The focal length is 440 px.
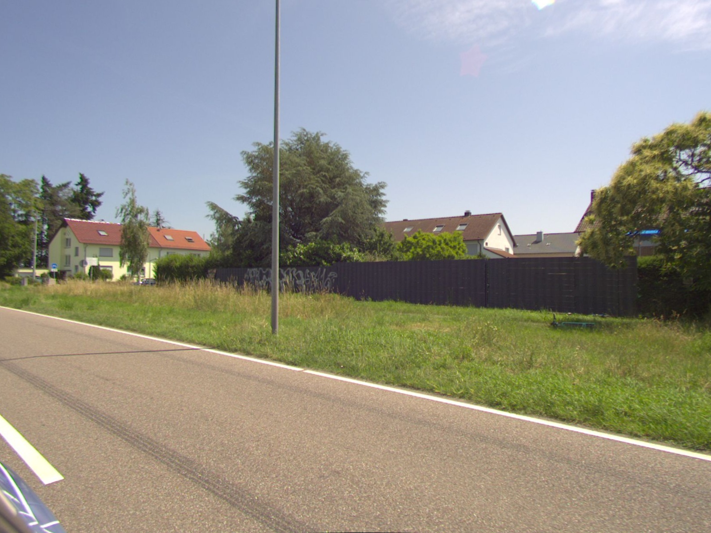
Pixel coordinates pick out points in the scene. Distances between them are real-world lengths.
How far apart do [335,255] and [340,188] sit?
521 centimetres

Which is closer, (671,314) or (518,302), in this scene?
(671,314)

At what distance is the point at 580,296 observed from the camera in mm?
15691

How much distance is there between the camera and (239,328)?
424 inches

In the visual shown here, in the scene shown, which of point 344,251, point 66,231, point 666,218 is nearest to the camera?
point 666,218

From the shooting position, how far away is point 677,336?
24.7 feet

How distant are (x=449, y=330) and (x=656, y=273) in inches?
339

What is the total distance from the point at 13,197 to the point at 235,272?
71764mm

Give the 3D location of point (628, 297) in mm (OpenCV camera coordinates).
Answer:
(9160, 1011, 14658)

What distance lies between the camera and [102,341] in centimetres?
1009

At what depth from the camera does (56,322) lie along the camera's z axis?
14520 millimetres

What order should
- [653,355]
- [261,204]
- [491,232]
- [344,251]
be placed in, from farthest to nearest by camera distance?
1. [491,232]
2. [261,204]
3. [344,251]
4. [653,355]

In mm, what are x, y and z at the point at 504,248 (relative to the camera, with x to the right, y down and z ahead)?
(19053, -2171, 56266)

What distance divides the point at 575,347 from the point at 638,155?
6.46 meters

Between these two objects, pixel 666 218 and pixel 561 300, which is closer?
pixel 666 218

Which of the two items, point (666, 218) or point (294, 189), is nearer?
point (666, 218)

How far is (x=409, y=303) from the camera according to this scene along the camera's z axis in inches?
816

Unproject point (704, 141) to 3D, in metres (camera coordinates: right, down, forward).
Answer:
(8.00, -2.78, 9.98)

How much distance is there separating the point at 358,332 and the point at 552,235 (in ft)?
253

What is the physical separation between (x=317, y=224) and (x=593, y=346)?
22158mm

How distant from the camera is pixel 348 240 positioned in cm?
3114

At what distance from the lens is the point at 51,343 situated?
384 inches

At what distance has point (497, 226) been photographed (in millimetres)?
54644
